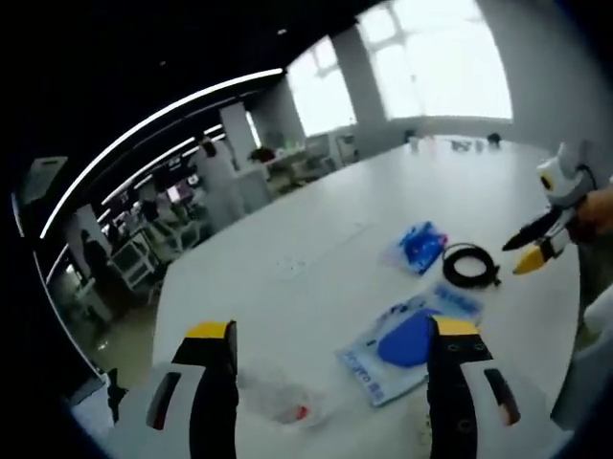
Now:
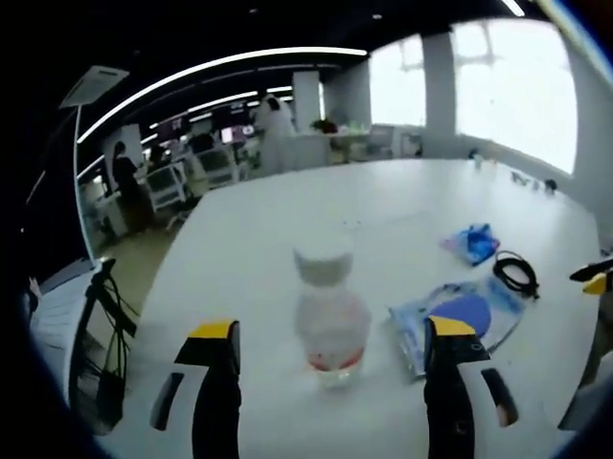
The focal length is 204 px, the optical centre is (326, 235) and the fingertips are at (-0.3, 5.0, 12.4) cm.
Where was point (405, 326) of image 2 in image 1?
[355, 365]
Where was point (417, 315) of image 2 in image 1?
[367, 349]
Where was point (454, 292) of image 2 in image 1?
[401, 313]
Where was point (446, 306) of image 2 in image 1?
[394, 333]
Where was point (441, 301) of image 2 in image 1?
[389, 329]
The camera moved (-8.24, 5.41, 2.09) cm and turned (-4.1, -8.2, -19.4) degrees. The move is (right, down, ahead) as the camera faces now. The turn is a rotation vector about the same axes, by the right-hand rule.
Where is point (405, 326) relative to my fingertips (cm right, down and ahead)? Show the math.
In image 1: (355, 365)
Lens distortion: too large to triangulate
Depth by eye ≈ 21.5 cm
Right of the camera ≈ 9.5 cm
Down from the camera ≈ 11.1 cm
Offset = (right, down, depth) − fingertips = (9.5, 11.1, 21.5) − (-0.3, 5.0, 12.4) = (9.8, 6.1, 9.1) cm
Would closing now pinch that exact spot? no
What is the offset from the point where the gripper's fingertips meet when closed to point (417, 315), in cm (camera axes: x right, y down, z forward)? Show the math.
In image 1: (367, 349)
Lens distortion: too large to triangulate
Depth by eye ≈ 23.7 cm
Right of the camera ≈ 12.0 cm
Down from the camera ≈ 10.7 cm
Offset = (right, down, depth) − fingertips = (12.0, 10.7, 23.7) − (-0.3, 5.0, 12.4) = (12.3, 5.7, 11.3) cm
Would closing now pinch that exact spot? no
